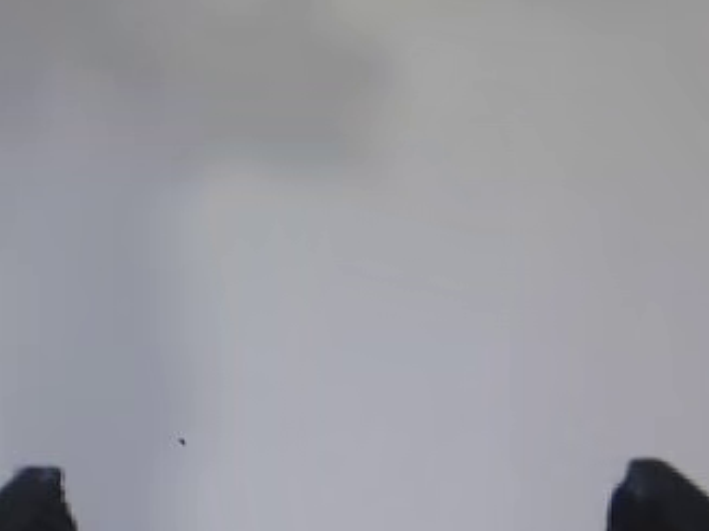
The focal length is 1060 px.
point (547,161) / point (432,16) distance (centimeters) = 7
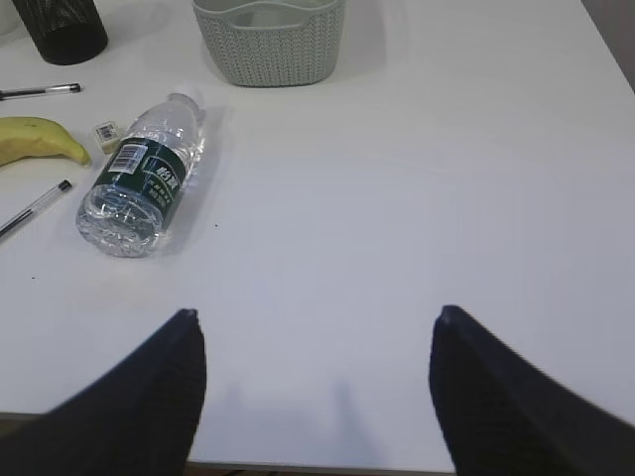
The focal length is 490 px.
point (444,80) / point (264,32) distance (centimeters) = 20
